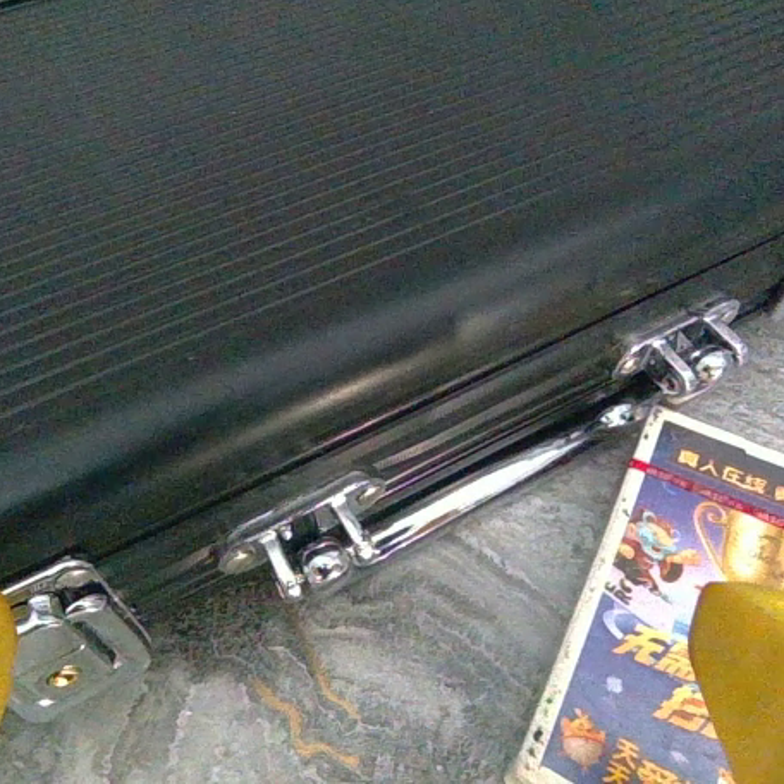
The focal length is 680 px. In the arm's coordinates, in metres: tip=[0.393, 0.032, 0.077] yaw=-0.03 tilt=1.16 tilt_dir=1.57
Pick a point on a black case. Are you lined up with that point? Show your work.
Black case: at (294, 217)
Where the gripper would land if lowered vertically: (363, 732)
Error right in the picture ≈ -0.010 m
Error up in the picture ≈ 0.079 m
Picture right, in the arm's axes = (cos(yaw), sin(yaw)) = (cos(-0.03), sin(-0.03)) = (1.000, -0.030)
Picture up, in the arm's axes = (-sin(yaw), cos(yaw)) = (0.030, 1.000)
Move = error right · picture right + error up · picture up = -0.010 · (1.000, -0.030) + 0.079 · (0.030, 1.000) = (-0.008, 0.079) m
New position = tip + move = (0.393, 0.032) + (-0.008, 0.079) = (0.385, 0.111) m
Distance to move = √((-0.008)² + 0.079²) = 0.079 m
Lined up (within 0.02 m)? 0.079 ≥ 0.02, so no
